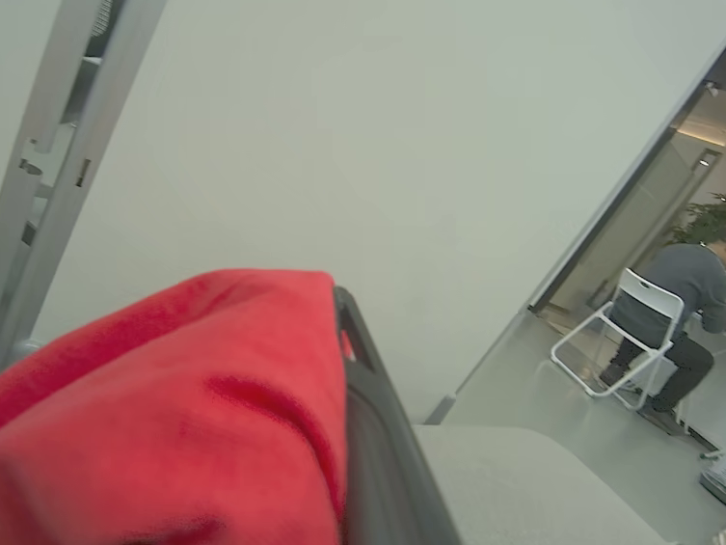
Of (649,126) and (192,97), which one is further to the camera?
(649,126)

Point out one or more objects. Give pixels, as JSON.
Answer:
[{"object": "plain red garment", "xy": [119, 453]}]

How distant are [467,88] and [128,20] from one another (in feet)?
1.606

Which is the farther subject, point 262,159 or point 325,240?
point 325,240

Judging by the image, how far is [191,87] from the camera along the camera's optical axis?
526 millimetres

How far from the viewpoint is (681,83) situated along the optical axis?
1007 millimetres

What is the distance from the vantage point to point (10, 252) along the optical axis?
1.664 ft

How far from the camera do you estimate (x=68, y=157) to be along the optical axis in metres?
0.496

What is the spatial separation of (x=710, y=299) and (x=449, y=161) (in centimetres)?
254.3

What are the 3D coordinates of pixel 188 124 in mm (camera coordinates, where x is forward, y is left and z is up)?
(546, 211, 178)

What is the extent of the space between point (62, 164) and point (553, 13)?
2.420 ft

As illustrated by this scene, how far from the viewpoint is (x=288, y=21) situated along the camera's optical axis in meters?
0.546

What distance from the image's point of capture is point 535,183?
37.24 inches

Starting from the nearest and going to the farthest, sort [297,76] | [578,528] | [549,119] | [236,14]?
[236,14], [297,76], [578,528], [549,119]

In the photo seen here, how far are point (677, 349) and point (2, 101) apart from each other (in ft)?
11.102

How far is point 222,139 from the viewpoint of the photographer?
0.577m

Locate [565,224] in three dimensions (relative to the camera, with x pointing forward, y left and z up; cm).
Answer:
(106.9, -42.7, 10.3)

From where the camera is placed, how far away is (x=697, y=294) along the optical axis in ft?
8.865
